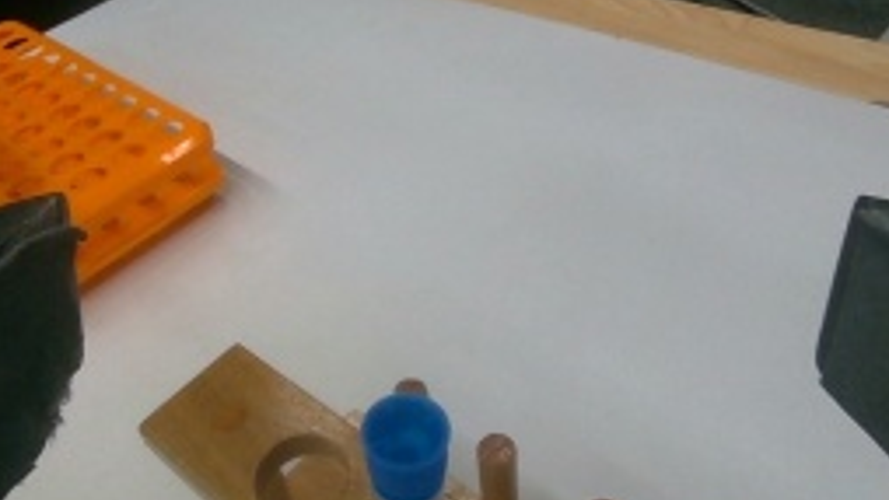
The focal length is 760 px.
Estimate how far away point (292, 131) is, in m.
0.446
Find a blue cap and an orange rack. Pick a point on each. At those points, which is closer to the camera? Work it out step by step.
Blue cap: at (404, 424), depth ≈ 14.2 cm
Orange rack: at (64, 127), depth ≈ 39.5 cm
Comparison: 14.2 < 39.5
Closer: blue cap
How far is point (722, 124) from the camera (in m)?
0.390
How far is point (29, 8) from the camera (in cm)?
115.9
